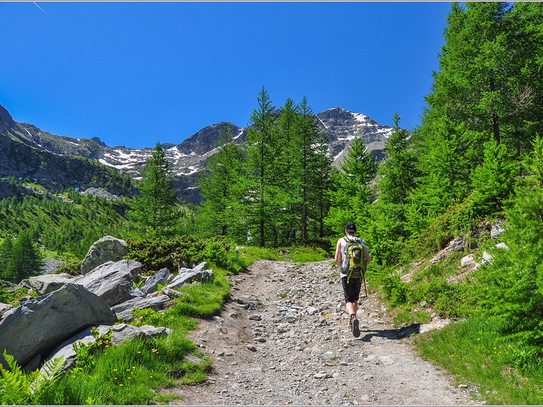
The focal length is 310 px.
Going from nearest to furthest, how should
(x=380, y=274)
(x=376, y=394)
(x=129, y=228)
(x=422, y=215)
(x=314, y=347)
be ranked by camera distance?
1. (x=376, y=394)
2. (x=314, y=347)
3. (x=380, y=274)
4. (x=422, y=215)
5. (x=129, y=228)

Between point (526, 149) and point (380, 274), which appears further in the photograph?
point (526, 149)

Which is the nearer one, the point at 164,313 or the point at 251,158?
the point at 164,313

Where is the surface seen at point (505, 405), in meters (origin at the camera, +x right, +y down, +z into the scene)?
(3.85, 3.33, 5.01)

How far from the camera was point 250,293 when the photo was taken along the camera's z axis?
12.8 m

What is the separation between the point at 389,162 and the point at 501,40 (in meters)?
9.80

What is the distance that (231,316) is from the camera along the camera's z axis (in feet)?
32.6

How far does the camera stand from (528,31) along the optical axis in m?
21.3

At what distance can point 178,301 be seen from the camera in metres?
9.37

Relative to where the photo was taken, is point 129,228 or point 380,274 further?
point 129,228

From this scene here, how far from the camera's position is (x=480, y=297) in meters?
7.63

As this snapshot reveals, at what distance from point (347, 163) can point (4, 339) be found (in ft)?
74.9

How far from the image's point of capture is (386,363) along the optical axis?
6.89 m

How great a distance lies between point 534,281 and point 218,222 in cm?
2843

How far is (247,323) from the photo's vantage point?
987 centimetres

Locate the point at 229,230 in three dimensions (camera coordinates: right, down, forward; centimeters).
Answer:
(-399, 262, 3054)

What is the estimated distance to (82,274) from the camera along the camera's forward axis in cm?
1702

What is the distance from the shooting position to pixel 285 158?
2914 centimetres

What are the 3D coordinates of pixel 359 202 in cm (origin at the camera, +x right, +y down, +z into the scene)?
(565, -4, 1995)

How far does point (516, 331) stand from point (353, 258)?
3.68m

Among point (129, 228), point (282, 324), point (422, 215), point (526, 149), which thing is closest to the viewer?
point (282, 324)

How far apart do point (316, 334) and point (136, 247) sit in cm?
1143

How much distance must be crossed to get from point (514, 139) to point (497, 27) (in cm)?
751
